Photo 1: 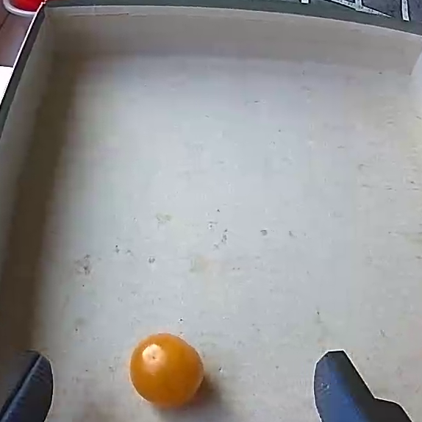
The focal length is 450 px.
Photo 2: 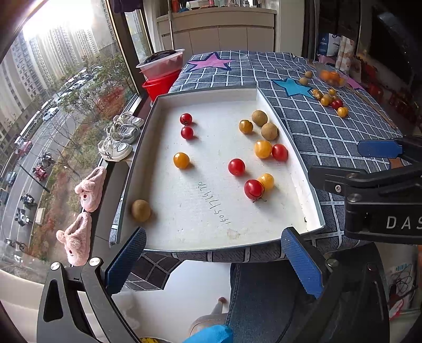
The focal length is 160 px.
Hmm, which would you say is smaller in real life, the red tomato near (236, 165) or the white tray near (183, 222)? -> red tomato
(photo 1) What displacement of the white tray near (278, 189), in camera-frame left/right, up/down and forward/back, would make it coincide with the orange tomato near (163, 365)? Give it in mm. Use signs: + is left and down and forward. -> [43, 54, -56]
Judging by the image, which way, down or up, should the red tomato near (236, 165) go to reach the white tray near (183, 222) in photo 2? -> down
